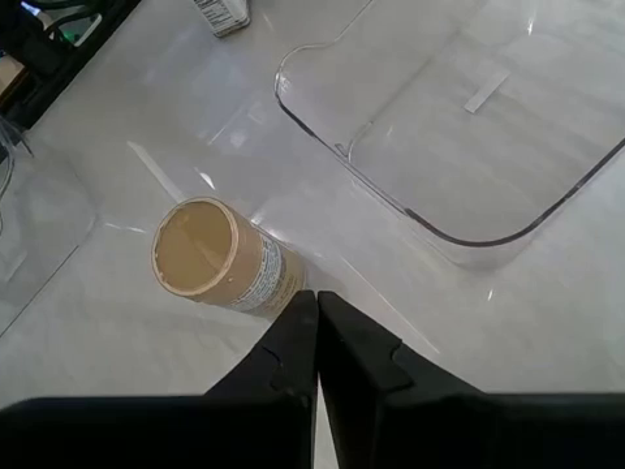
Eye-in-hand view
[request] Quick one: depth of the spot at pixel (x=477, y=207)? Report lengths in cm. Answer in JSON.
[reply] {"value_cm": 30.1}
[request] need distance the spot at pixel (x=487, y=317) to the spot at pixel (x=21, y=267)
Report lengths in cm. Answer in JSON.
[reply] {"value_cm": 46.6}
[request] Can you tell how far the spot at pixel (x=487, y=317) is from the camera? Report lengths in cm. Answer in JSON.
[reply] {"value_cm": 27.8}
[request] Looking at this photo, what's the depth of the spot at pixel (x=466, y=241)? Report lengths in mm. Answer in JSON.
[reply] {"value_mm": 296}
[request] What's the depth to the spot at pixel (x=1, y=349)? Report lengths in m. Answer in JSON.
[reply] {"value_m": 0.416}
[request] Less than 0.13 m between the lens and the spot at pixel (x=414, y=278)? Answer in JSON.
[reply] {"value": false}
